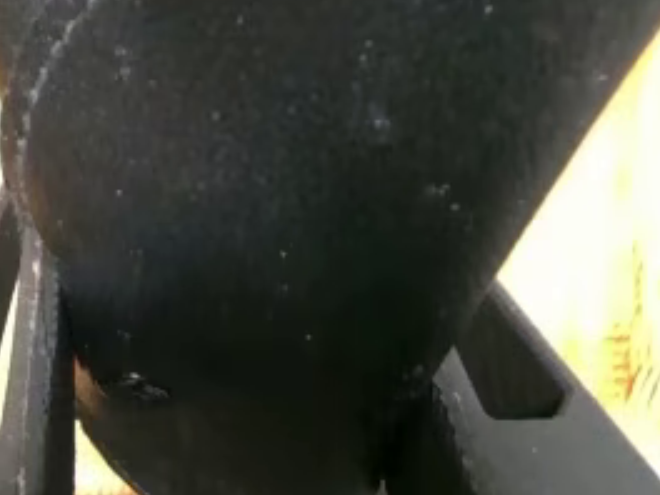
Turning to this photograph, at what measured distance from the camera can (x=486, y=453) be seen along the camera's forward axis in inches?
3.23

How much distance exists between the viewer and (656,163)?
34.3 centimetres

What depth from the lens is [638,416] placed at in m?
0.331

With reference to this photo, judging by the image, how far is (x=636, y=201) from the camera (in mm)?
349
